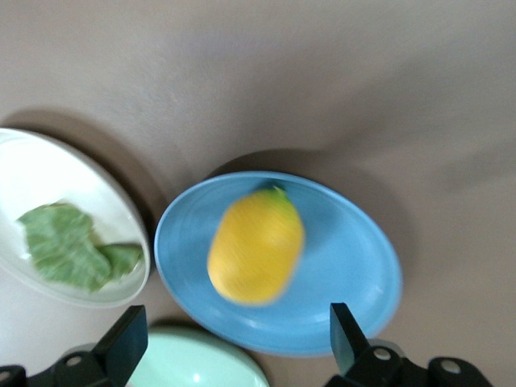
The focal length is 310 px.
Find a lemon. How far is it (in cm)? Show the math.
Pixel: (256, 246)
Edges: (235, 302), (280, 188)
Size in pixels = √((280 − 235)² + (302 − 188)²) = 123 px
Physical size ≈ 8.3 cm
Depth = focal length × physical size ÷ size in pixels = 310 × 8.3 ÷ 123 = 20.9 cm
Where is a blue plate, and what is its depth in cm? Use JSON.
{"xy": [355, 275], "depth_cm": 25.7}
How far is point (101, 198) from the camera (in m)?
0.289
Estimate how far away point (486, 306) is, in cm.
25.5
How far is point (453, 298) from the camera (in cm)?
26.0
